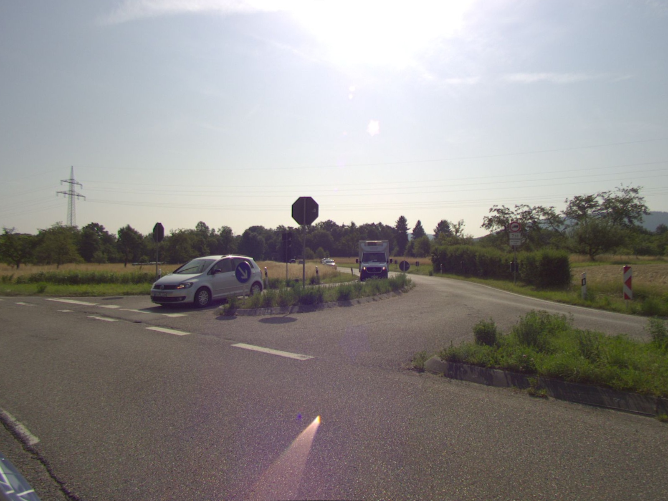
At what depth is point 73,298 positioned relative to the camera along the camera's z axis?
1720 cm

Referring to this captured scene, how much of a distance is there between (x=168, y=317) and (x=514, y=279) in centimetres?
2122

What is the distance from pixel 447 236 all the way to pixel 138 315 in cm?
5811

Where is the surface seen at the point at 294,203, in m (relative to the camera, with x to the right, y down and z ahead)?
(-1.30, -1.46, 13.45)

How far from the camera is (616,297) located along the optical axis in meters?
15.7

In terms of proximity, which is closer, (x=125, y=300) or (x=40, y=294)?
(x=125, y=300)

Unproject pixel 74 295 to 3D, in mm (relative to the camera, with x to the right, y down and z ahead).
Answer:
(-11086, 1886, 17512)

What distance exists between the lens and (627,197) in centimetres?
6319

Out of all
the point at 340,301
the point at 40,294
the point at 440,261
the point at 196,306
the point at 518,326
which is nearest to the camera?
the point at 518,326

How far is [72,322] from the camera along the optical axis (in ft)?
31.7

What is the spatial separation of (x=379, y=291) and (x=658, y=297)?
9.27 metres

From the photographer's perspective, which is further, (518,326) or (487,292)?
(487,292)

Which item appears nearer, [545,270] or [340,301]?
[340,301]

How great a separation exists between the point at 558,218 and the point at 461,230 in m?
17.6

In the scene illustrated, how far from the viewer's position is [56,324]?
9.54 metres

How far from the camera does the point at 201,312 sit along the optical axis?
1161 cm

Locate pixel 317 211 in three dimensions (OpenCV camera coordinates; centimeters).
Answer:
(-54, -123, 1334)

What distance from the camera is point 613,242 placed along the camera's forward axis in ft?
150

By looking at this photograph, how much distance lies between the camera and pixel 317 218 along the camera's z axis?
43.8ft

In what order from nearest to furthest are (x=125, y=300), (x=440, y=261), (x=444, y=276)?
(x=125, y=300) < (x=444, y=276) < (x=440, y=261)

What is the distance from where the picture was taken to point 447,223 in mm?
65020

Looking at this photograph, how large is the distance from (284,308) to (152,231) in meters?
11.0

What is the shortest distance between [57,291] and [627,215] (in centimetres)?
7081
